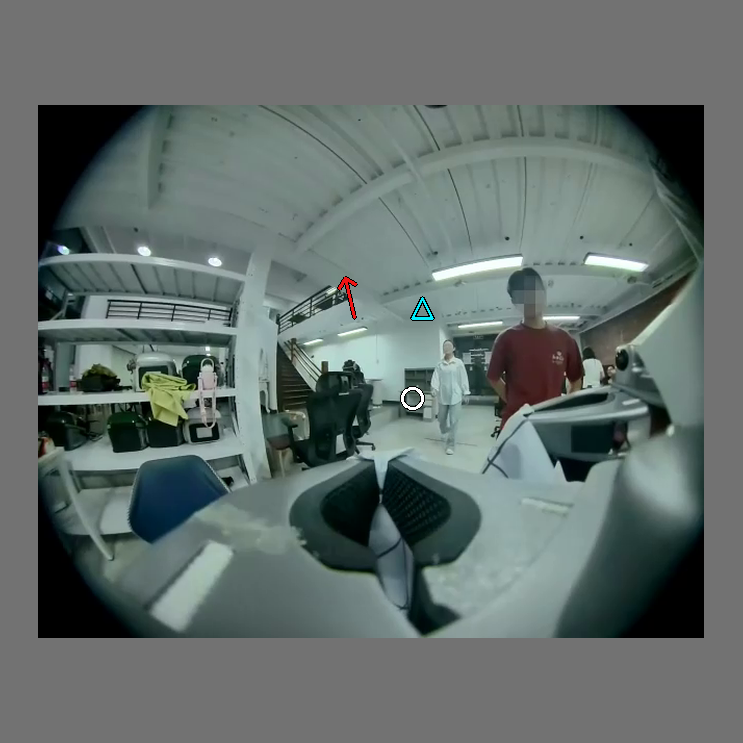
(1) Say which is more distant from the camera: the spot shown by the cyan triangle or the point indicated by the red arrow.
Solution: The spot shown by the cyan triangle
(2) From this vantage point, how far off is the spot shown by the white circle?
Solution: 4.01 metres
